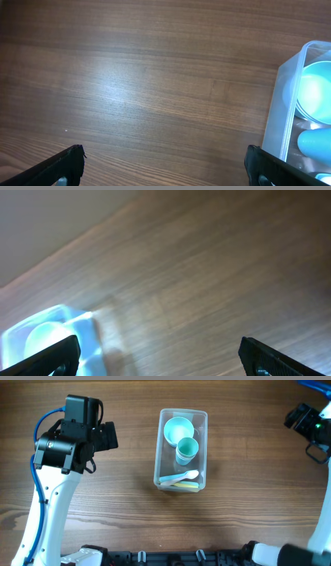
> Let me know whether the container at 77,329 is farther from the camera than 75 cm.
No.
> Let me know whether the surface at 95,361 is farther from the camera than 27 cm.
Yes.
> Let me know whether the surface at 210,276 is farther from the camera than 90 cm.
No.
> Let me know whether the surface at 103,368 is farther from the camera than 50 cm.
No.
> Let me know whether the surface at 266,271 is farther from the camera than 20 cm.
Yes.
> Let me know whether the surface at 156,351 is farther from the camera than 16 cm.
Yes.
